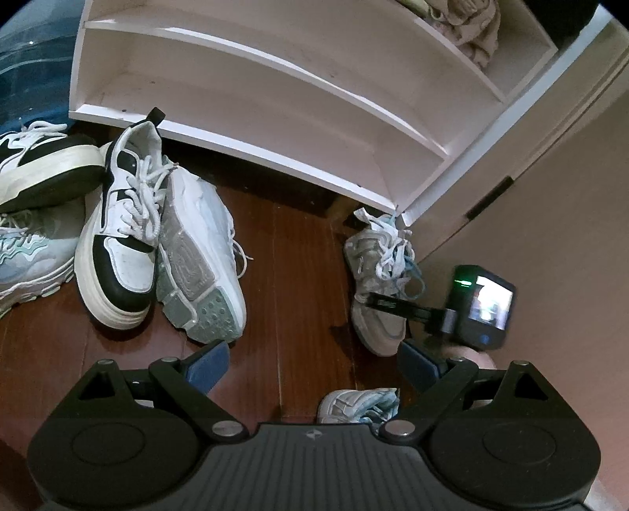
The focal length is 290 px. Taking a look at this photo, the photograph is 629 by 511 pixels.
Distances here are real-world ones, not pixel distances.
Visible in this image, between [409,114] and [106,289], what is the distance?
56.1 cm

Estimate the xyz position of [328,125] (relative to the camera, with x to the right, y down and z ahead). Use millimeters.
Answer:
(33, -327, 585)

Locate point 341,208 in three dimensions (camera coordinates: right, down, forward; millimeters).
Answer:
(54, -131, 565)

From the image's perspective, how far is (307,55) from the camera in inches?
15.88

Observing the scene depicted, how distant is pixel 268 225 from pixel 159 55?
0.42 m

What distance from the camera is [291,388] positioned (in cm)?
35.7

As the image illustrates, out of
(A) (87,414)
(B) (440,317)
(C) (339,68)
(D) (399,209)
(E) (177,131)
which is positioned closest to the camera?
(A) (87,414)

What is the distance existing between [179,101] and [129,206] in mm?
302

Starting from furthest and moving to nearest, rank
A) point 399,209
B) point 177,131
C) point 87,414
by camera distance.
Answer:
point 399,209
point 177,131
point 87,414

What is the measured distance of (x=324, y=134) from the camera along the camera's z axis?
0.58 metres

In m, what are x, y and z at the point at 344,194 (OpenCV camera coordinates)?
(0.056, -0.146, 0.516)

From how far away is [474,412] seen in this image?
62 millimetres

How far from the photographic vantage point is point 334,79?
0.38 meters

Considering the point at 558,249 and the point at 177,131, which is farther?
the point at 177,131

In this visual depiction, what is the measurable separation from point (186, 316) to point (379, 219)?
0.33 m

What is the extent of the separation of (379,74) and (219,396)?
24.39 inches

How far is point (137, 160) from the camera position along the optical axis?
0.24m

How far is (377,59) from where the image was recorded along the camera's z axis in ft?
1.49

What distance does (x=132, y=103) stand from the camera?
0.36 m

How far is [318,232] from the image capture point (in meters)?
0.54

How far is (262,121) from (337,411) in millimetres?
500

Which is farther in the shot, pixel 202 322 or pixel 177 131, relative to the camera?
pixel 177 131
